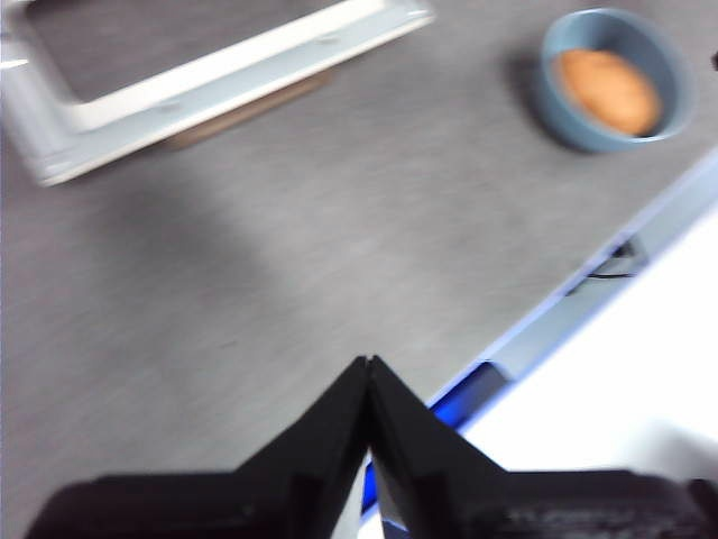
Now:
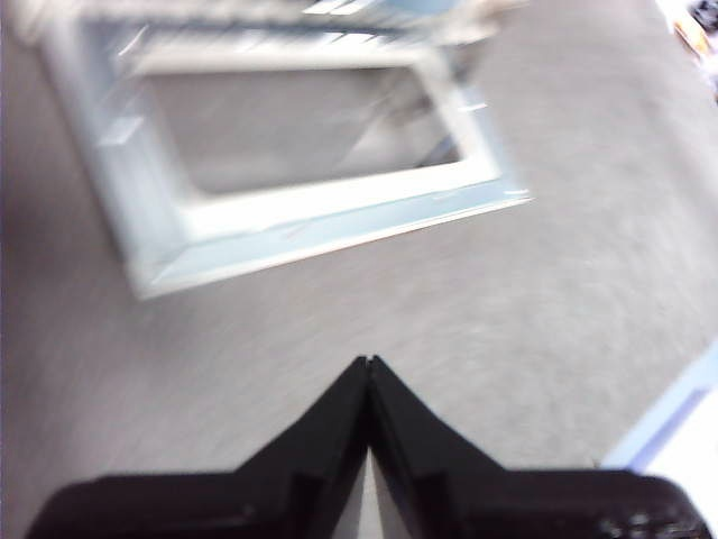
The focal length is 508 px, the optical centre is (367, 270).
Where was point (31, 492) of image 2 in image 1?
[26, 347]
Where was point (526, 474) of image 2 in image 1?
on the gripper
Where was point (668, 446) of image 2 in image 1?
[686, 239]
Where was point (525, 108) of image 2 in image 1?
out of view
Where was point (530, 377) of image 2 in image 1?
[482, 199]
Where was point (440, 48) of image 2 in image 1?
out of view
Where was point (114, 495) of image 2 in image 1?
on the gripper
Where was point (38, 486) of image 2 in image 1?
[30, 343]
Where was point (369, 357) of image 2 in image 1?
on the gripper
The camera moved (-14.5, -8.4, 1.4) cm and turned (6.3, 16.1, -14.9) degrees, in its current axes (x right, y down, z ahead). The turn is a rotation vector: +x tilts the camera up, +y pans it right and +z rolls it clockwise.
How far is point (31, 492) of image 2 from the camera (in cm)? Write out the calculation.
In image 1: (26, 347)
Lens distortion: small
With the camera's turn undone = (26, 347) rotated by (-6.3, -16.1, 14.9) degrees = (-266, 294)
Shift in x = -266 - 31 = -297 px
Pixels from centre = -266 - 367 = -633 px
Depth = (focal length · move right - pixels from centre · move ahead) / shift = (508 · (-14.5) - (-633) · 1.4) / (-297) = (-7366 - (-886.2)) / (-297) = -6479.8 / (-297) = 21.8 cm
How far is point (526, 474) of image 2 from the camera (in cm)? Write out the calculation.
In image 1: it moves with the camera, so can't triangulate
Depth by eye ≈ 5.7 cm
